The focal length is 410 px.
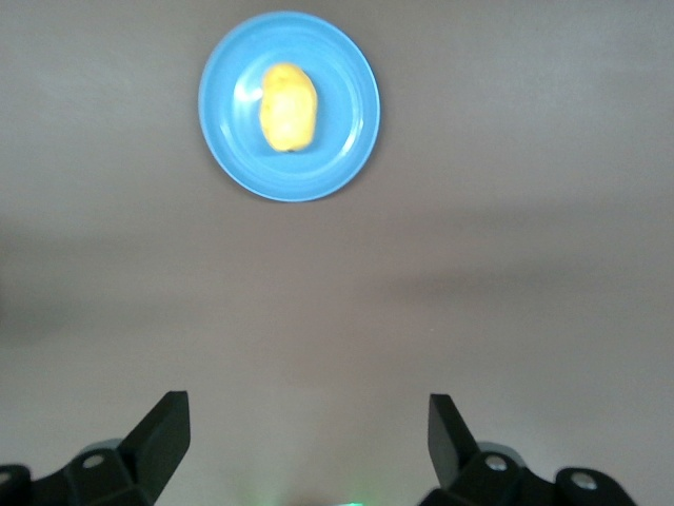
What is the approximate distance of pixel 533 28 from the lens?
0.46 meters

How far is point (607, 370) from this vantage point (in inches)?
22.81

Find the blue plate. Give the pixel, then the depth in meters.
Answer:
(347,136), 0.473 meters

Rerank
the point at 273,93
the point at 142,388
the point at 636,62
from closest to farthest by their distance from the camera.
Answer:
1. the point at 273,93
2. the point at 636,62
3. the point at 142,388

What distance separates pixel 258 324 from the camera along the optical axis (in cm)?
54.0

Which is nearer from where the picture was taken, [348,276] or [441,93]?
[441,93]

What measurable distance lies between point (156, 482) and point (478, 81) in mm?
490

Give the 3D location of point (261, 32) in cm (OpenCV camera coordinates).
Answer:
(-8.4, -23.9, 43.6)

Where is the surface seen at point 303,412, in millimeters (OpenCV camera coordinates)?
(-51, 226, 581)

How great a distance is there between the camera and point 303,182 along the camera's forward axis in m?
0.48

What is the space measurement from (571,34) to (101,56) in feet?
1.73

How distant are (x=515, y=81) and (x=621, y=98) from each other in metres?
0.13

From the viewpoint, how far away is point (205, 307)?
1.743 feet

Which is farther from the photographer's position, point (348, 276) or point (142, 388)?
point (142, 388)

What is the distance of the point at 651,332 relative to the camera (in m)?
0.57

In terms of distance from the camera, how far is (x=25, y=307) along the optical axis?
0.52m

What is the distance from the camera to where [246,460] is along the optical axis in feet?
1.97

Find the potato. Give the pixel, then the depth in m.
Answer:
(288, 106), 0.419 m

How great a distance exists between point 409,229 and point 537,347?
0.832 ft
